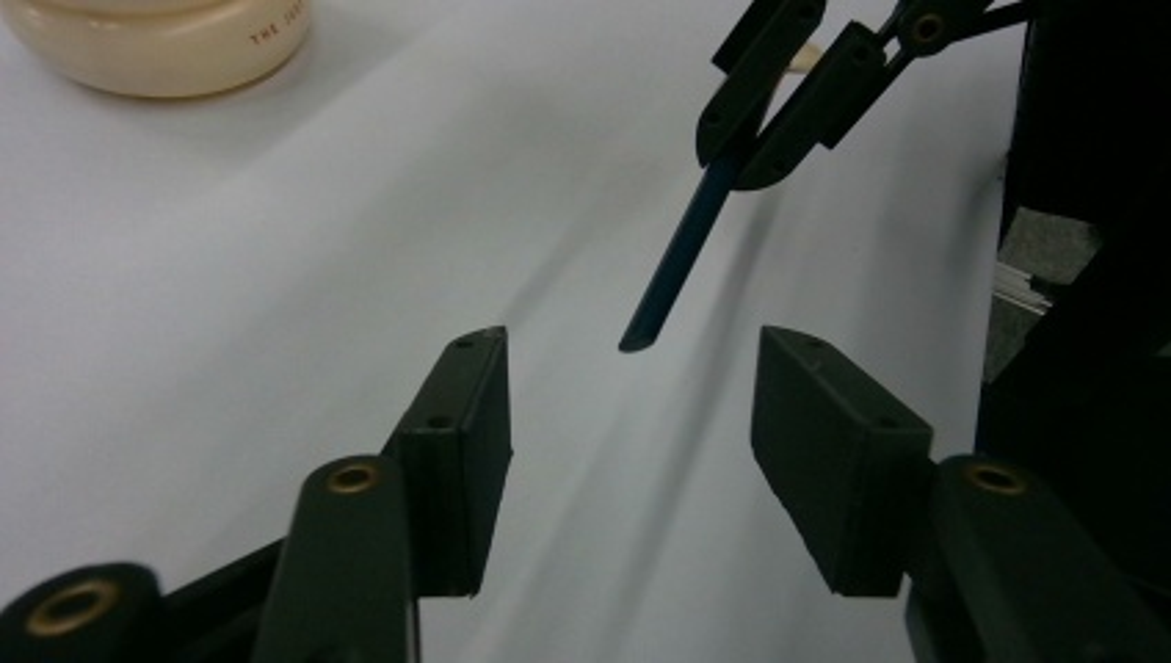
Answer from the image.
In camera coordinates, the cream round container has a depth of twenty centimetres.
